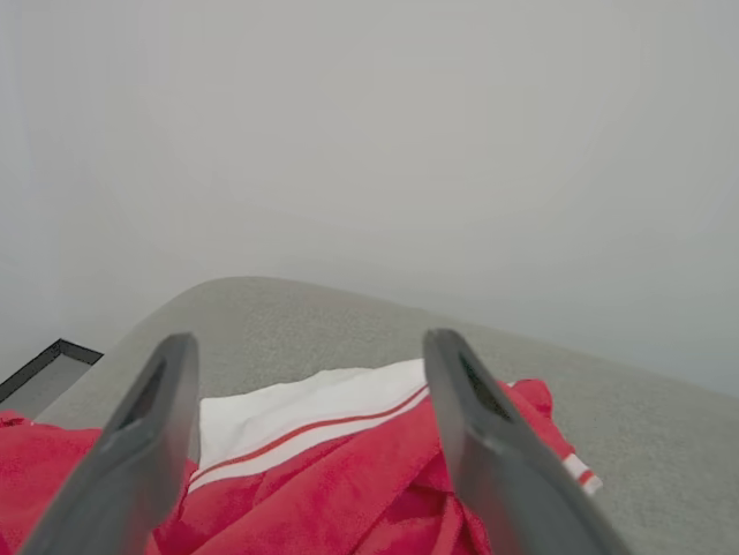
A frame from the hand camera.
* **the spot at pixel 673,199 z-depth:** 51.8 centimeters.
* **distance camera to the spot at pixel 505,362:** 42.0 centimeters.
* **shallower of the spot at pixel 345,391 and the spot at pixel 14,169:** The spot at pixel 345,391.
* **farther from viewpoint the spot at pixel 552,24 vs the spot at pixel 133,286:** The spot at pixel 133,286.
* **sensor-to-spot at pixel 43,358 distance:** 85.1 centimeters.
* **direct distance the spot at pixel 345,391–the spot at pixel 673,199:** 37.3 centimeters.
